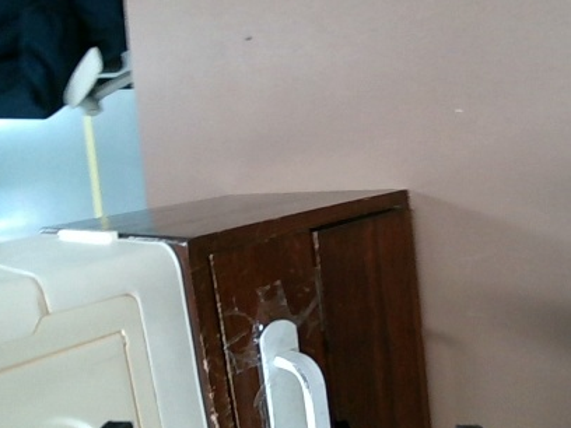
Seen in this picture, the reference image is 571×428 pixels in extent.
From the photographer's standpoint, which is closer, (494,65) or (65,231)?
(494,65)

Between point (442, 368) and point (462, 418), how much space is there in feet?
0.150

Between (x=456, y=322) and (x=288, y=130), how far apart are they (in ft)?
0.809

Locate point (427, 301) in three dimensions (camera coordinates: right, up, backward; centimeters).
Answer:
(12.2, -7.5, -45.3)

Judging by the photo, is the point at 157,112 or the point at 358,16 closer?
the point at 358,16

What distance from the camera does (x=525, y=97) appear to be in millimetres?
356

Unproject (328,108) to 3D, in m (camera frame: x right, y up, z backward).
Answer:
(0.040, 0.096, -0.499)

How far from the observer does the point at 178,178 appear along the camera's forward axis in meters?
0.733

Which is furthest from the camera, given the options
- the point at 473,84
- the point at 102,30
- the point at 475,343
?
the point at 102,30

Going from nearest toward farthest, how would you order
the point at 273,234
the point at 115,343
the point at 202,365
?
1. the point at 115,343
2. the point at 202,365
3. the point at 273,234

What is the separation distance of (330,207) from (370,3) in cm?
17.8

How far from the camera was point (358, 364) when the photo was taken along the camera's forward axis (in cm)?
40.8

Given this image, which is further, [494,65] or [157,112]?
[157,112]

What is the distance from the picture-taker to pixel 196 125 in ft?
2.204

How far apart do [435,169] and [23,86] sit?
3.941 ft

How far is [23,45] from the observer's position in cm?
128.1

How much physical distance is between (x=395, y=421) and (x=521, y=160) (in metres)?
0.234

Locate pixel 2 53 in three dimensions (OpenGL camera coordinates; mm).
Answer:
(-658, 373, -1333)

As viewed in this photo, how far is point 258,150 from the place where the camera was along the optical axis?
0.590 meters

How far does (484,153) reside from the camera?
38.6 cm

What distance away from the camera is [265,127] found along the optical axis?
1.883 ft

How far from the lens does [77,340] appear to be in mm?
289

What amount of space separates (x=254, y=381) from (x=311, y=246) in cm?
9.7
